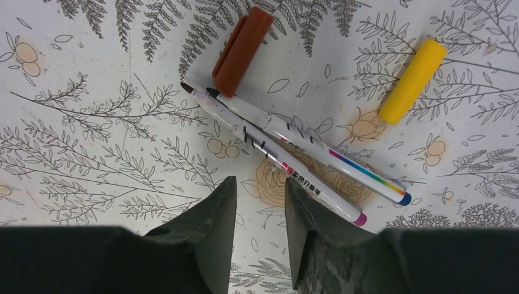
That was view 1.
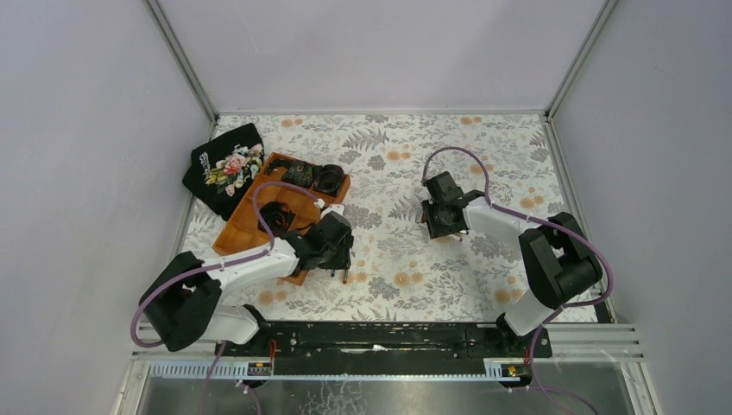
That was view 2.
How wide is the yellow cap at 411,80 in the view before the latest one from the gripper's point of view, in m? 0.013 m.
